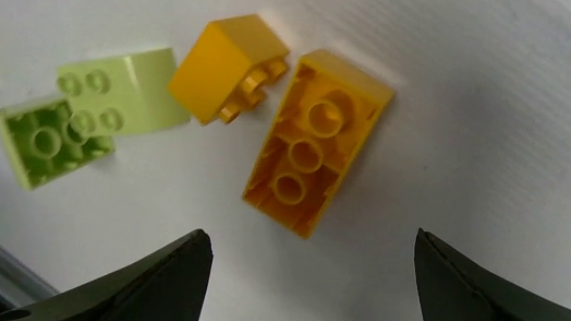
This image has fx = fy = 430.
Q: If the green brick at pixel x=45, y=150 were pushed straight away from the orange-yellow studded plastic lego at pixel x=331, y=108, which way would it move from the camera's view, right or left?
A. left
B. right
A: A
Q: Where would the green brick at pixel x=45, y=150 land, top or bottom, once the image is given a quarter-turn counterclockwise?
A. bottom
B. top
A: A
